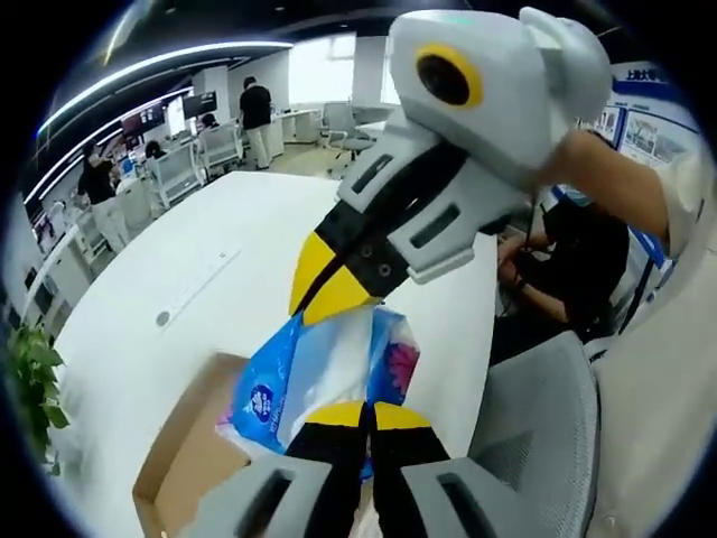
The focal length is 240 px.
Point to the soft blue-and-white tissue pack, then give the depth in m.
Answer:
[326, 377], 0.123 m

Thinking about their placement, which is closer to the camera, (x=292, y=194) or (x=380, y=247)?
(x=380, y=247)

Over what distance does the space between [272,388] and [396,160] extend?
13.2cm

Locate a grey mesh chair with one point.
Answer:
(538, 438)

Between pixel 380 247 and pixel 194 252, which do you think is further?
pixel 194 252

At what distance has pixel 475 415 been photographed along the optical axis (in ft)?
0.938

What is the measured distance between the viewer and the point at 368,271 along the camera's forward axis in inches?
4.24

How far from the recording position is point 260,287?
0.427m

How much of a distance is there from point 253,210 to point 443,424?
720mm

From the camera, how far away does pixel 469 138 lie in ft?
0.244

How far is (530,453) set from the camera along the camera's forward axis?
0.629 feet

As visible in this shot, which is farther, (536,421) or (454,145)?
(536,421)

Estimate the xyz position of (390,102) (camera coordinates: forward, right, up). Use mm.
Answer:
(3231, 372, 3422)

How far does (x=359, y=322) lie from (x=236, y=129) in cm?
331.2

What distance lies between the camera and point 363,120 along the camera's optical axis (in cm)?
339.0

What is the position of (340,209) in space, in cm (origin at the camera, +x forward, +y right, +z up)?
(11.4, -1.5, 4.2)

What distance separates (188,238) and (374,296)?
2.331 ft

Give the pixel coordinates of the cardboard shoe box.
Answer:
(185, 453)

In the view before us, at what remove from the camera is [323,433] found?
74 mm

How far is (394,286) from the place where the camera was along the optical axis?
0.351 ft
